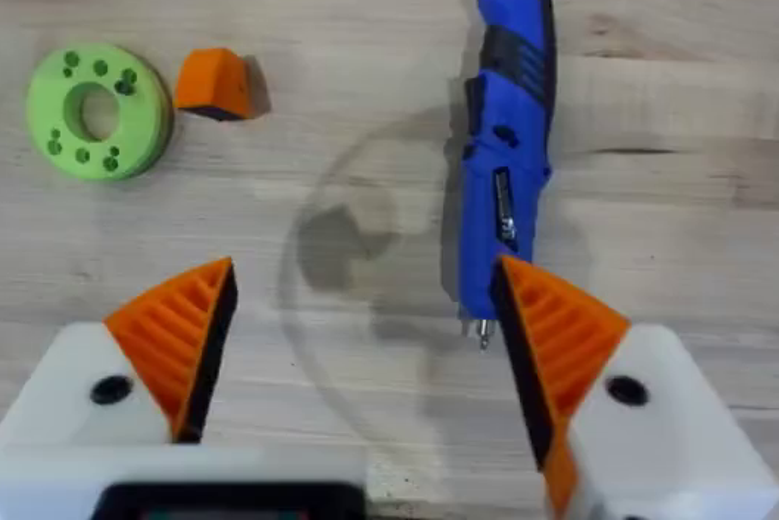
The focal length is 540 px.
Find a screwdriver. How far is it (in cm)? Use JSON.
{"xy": [504, 153], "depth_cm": 32.0}
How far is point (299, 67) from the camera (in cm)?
35.7
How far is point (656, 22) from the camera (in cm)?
34.4
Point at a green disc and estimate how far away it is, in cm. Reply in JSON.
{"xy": [96, 111], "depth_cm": 36.6}
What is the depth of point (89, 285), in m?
0.386
